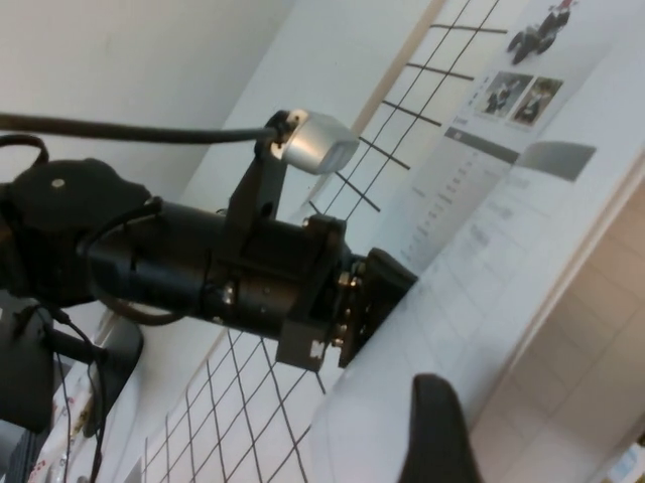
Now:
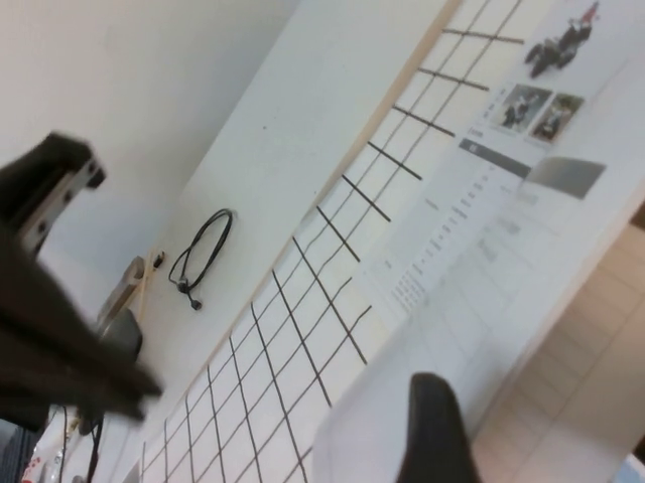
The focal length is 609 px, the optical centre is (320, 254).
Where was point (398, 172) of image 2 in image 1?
[387, 164]
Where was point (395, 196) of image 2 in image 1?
[384, 187]
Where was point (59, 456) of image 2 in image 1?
[64, 458]
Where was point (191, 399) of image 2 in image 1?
[192, 394]
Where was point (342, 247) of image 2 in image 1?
hidden
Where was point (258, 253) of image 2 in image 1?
hidden
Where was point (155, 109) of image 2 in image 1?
[154, 114]
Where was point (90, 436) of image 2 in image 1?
[93, 437]
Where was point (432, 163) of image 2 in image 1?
[420, 153]
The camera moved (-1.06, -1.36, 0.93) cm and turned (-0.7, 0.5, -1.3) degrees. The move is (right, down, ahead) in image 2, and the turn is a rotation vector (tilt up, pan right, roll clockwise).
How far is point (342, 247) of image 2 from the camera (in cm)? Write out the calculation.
In image 1: hidden, so can't triangulate
Depth ≈ 54.0 cm
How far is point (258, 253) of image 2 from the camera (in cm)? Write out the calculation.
In image 1: hidden, so can't triangulate
Depth ≈ 69.0 cm
